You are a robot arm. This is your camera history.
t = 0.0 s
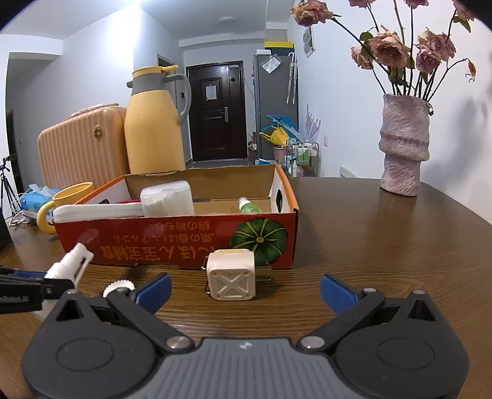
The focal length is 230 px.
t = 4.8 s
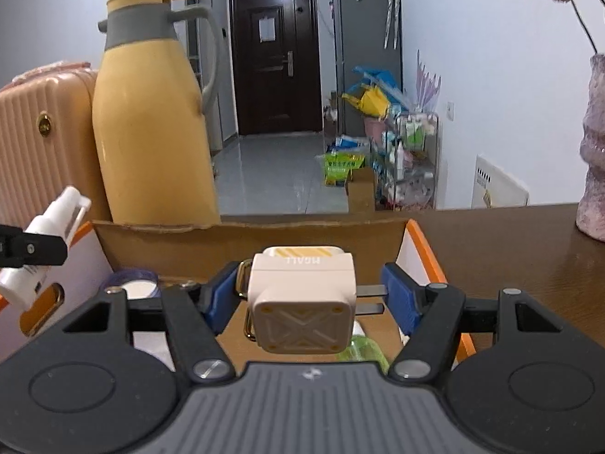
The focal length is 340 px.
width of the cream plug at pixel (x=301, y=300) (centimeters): 3.8
